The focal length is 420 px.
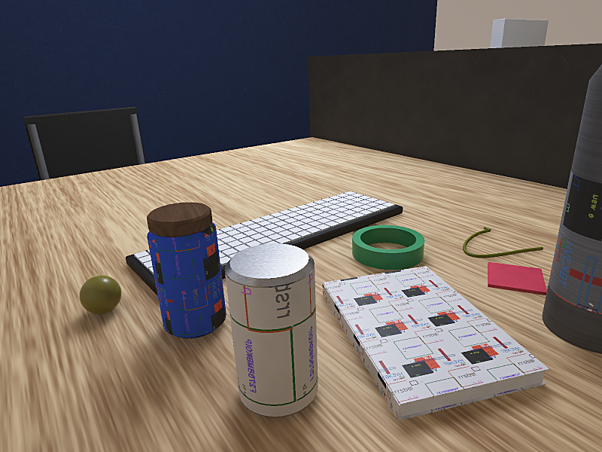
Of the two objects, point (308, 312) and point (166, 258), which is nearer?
point (308, 312)

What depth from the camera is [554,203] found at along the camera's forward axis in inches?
30.13

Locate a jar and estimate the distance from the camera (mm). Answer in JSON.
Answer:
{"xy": [186, 269], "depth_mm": 395}

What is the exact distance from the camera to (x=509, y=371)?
345 millimetres

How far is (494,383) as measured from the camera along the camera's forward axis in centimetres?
33.9

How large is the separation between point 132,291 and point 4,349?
0.458ft

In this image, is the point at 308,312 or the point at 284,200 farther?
the point at 284,200

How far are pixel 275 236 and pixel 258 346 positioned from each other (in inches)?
12.90

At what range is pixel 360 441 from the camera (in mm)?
307

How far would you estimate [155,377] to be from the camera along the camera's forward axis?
378 millimetres

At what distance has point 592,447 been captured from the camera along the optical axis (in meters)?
0.295

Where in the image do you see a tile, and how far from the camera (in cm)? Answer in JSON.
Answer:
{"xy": [516, 278], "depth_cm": 51.0}

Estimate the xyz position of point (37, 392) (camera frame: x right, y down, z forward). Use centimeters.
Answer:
(-22.7, 14.3, 36.5)

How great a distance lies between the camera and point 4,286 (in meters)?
0.546

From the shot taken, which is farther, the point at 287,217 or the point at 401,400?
the point at 287,217

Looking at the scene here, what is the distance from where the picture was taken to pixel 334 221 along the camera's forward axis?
0.676m

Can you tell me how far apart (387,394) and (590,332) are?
0.202 m

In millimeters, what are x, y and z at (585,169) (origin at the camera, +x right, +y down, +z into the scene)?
(240, -47, 359)

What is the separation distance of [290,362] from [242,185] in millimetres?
676
